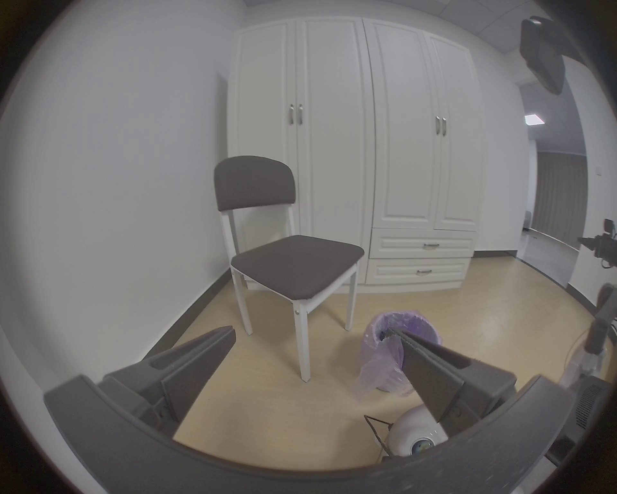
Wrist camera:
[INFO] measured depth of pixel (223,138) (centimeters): 103.2
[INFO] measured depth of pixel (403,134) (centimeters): 69.1
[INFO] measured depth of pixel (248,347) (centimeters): 67.3
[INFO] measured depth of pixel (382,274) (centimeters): 99.0
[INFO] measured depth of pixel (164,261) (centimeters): 63.8
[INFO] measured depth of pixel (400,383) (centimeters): 35.5
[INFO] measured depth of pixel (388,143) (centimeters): 72.1
